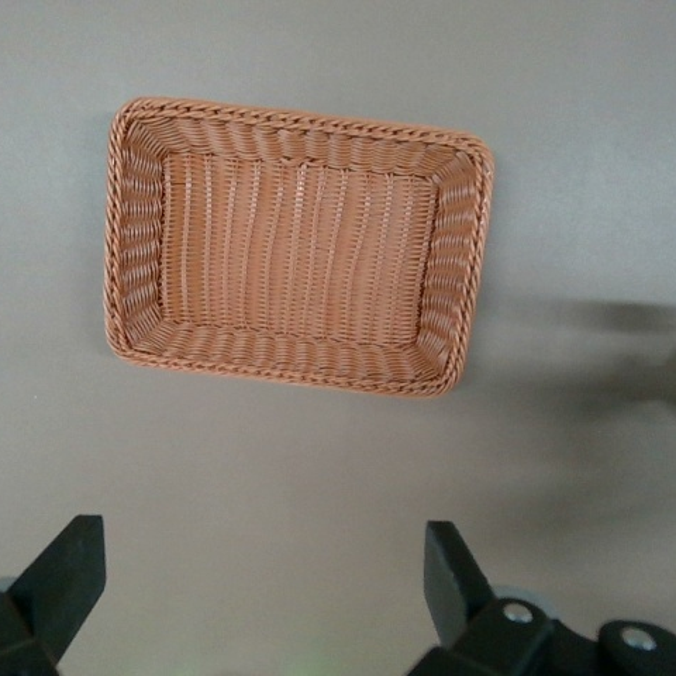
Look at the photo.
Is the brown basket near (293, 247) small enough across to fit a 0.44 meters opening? yes
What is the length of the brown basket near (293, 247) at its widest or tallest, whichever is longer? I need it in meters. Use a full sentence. Taking its longest dimension, the brown basket near (293, 247) measures about 0.343 meters.
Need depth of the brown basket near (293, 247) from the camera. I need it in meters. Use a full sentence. In camera coordinates, the brown basket near (293, 247) has a depth of 0.557 meters.
